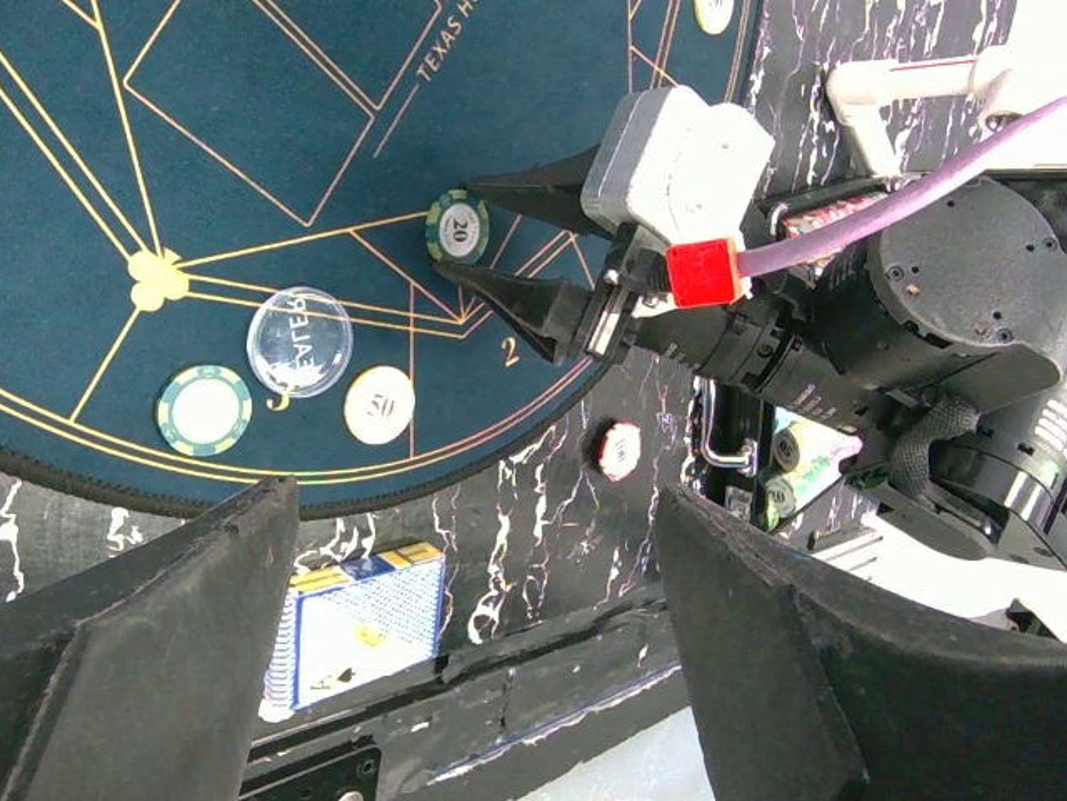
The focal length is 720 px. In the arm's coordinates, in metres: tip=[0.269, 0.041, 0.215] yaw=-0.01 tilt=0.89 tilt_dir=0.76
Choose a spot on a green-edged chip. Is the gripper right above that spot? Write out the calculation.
Green-edged chip: pixel (204, 401)
Spot straight below the gripper: (151, 341)
Error right in the picture ≈ 0.017 m
Error up in the picture ≈ -0.028 m
Picture right, in the arm's axes = (cos(yaw), sin(yaw)) = (cos(-0.01), sin(-0.01)) = (1.000, -0.010)
Picture up, in the arm's axes = (-sin(yaw), cos(yaw)) = (0.010, 1.000)
Move = error right * picture right + error up * picture up = 0.017 * (1.000, -0.010) + (-0.028) * (0.010, 1.000) = (0.017, -0.028) m
New position = tip + move = (0.269, 0.041) + (0.017, -0.028) = (0.286, 0.013) m
Distance to move = sqrt(0.017^2 + (-0.028)^2) = 0.033 m
Lined up (within 0.02 m)? 0.033 >= 0.02, so no
